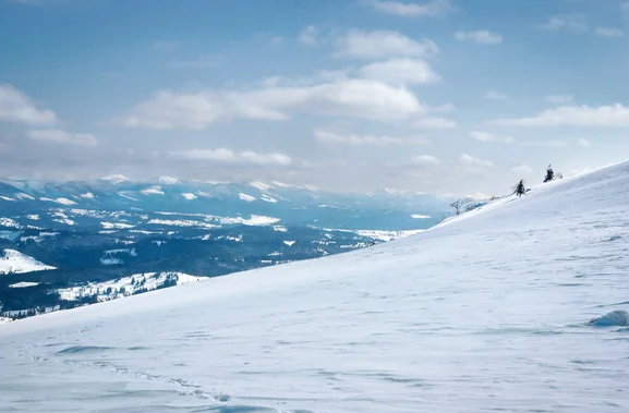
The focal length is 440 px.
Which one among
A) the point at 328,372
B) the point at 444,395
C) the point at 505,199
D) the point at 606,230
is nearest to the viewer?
the point at 444,395

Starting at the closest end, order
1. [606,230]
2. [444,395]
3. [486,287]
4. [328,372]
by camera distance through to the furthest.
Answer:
[444,395]
[328,372]
[486,287]
[606,230]

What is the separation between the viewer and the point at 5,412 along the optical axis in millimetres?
7024

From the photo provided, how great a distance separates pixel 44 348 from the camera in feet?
47.6

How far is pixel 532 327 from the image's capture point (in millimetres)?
9212

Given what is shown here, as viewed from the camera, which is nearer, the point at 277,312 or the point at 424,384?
the point at 424,384

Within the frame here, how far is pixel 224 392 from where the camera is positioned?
709 centimetres

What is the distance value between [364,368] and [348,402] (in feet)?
5.63

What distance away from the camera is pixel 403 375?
7291 millimetres

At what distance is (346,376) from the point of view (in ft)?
24.7

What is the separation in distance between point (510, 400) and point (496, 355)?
80.9 inches

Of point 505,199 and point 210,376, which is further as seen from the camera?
point 505,199

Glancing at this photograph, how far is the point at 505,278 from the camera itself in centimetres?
1520

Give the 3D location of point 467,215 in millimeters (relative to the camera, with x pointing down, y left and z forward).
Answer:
(1077, -18697, 53619)

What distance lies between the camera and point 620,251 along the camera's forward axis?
52.0ft

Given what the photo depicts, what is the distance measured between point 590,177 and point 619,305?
1606 inches

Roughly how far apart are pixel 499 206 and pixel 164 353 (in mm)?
43154

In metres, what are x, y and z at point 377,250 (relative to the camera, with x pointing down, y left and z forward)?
(3.43, -4.98, 34.49)

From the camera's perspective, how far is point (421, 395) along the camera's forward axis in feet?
20.7

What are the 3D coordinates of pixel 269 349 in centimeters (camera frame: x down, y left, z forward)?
(331, 103, 1018)

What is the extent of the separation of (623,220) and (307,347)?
20345 millimetres

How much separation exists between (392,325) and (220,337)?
480 cm

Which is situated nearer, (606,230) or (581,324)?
(581,324)
